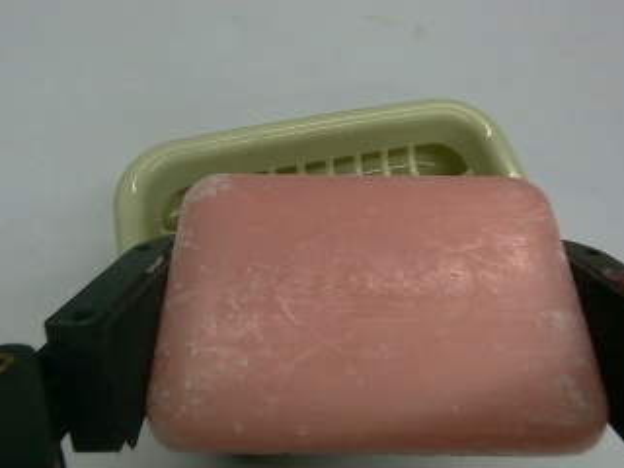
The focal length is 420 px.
Q: Say which is more distant from the camera: the pink soap bar located at (377, 316) or the pale green soap dish located at (318, 147).
A: I'd go with the pale green soap dish.
Q: Say which is more distant from the camera: the surface at (576, 20) or the surface at (572, 326).
A: I'd go with the surface at (576, 20).
Q: Say which is more distant from the camera: the surface at (153, 211) or the surface at (28, 439).
A: I'd go with the surface at (153, 211).
Q: How much distance separates the camera from the surface at (546, 326)? Answer in mm. A rough figure will do.
A: The camera is 69 millimetres from the surface at (546, 326).
Q: What's the range from the camera to the surface at (277, 309)? Answer in mm. A rough figure will do.
A: About 71 millimetres.
